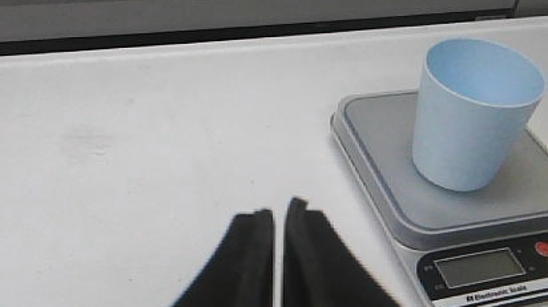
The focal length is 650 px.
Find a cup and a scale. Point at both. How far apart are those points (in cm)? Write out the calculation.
Cup: pixel (482, 89), depth: about 44.7 cm
Scale: pixel (514, 246), depth: about 42.5 cm
Offset across the image: about 10.3 cm
Depth offset = 44.7 - 42.5 = 2.2 cm
Straight-line distance = sqrt(offset across the image^2 + depth offset^2) = sqrt(10.3^2 + 2.2^2) = 10.5 cm
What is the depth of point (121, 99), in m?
0.55
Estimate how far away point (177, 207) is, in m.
0.46
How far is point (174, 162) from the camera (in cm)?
49.3
